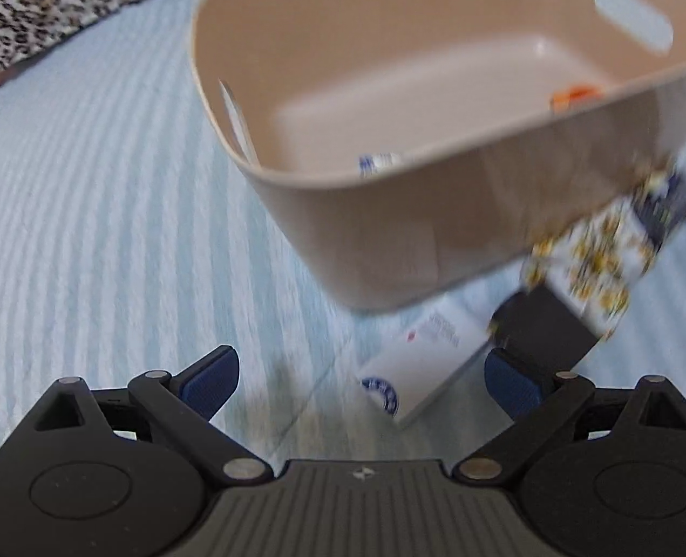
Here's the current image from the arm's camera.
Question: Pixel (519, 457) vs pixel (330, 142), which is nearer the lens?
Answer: pixel (519, 457)

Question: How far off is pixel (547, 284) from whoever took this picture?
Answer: 0.173 m

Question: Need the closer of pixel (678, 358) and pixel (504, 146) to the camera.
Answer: pixel (504, 146)

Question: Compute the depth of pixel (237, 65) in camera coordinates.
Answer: 0.219 m

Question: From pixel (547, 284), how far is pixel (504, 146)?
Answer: 0.097 m

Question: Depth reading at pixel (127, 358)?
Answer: 0.210 m

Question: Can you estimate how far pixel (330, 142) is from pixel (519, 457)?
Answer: 0.235 m

